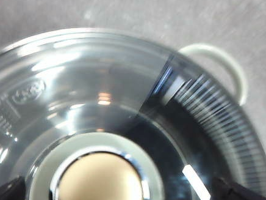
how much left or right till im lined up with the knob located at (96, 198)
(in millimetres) 10 to the left
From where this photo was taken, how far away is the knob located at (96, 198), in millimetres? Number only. 129
